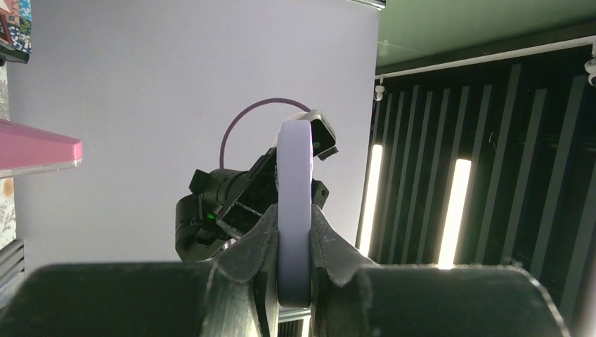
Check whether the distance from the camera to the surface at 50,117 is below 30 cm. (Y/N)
N
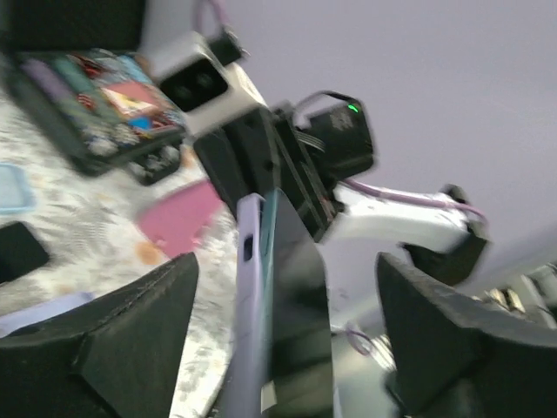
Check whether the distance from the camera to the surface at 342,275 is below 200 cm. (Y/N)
Y
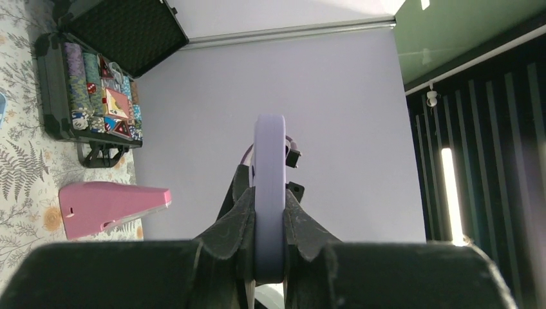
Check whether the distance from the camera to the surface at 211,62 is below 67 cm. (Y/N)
N
